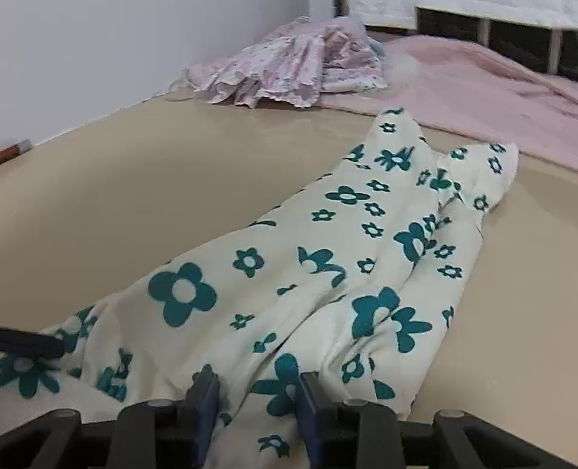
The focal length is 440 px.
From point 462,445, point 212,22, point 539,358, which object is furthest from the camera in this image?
point 212,22

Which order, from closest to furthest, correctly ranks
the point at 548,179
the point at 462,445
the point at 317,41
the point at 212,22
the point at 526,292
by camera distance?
the point at 462,445 → the point at 526,292 → the point at 548,179 → the point at 317,41 → the point at 212,22

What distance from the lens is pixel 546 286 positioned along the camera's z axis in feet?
0.828

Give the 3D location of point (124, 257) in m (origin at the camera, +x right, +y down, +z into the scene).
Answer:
(-0.107, 0.014, 0.275)

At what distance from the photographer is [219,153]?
0.421 m

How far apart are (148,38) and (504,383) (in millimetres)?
624

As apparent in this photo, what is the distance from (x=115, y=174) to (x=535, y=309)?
357 millimetres

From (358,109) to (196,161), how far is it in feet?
0.739

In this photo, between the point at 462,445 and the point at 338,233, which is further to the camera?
the point at 338,233

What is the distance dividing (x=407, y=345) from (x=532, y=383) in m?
0.079

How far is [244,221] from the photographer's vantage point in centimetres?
31.1

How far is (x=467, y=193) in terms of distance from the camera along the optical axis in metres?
0.308

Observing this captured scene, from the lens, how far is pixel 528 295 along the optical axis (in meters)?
0.245

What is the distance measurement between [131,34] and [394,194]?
0.485m

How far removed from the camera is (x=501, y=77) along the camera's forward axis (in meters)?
0.658

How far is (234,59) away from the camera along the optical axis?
0.566 metres

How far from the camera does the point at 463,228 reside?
26.5 centimetres

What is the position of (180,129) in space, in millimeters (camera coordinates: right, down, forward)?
(-123, -124, 492)

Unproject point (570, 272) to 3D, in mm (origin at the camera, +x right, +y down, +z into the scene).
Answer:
(199, 21, 267)

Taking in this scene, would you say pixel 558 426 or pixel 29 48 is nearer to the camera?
pixel 558 426

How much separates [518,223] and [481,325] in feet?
0.444

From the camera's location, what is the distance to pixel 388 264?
0.680 ft

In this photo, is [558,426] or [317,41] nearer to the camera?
[558,426]
